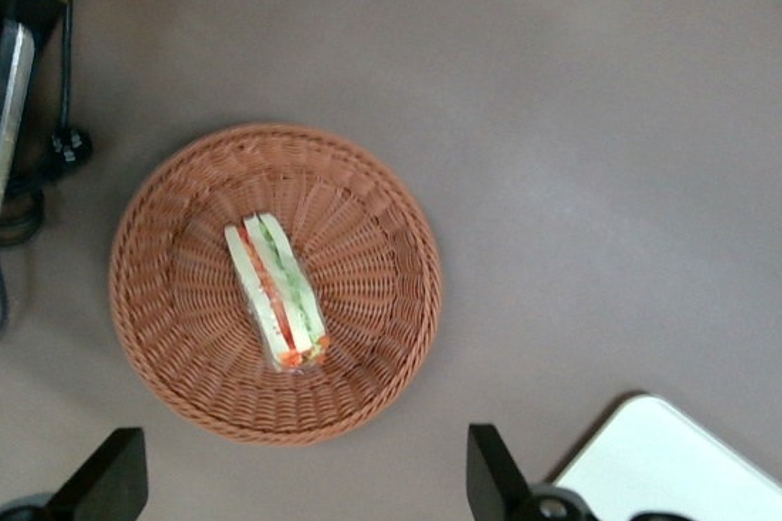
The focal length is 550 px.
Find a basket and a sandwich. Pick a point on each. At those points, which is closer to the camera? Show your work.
Basket: at (374, 245), depth ≈ 52.5 cm
Sandwich: at (277, 293), depth ≈ 45.2 cm
Comparison: 45.2 < 52.5
Answer: sandwich
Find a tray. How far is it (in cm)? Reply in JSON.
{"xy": [688, 484], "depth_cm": 59.0}
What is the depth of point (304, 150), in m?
0.478
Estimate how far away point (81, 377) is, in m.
0.553
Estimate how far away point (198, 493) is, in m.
0.578
